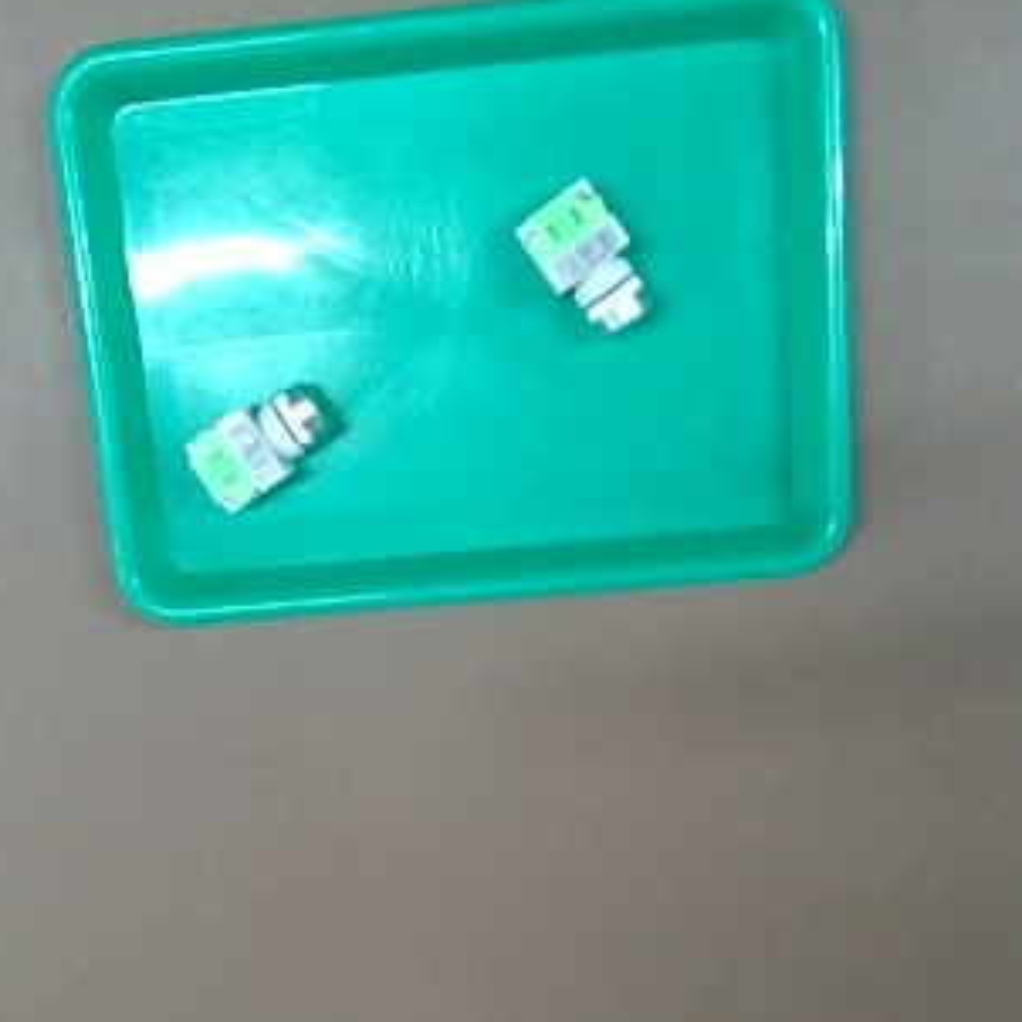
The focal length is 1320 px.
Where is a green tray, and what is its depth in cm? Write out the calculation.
Position in the image: (296, 201)
Endpoints: (87, 342), (845, 266)
Span in pixels = sqrt((845 - 87)^2 + (342 - 266)^2) = 762 px
Actual span: about 33.5 cm
Depth = focal length * actual span / span in pixels = 1320 * 33.5 / 762 = 58.0 cm
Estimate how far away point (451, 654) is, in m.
0.64
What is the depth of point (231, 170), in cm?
58.6
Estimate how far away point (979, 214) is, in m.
0.58
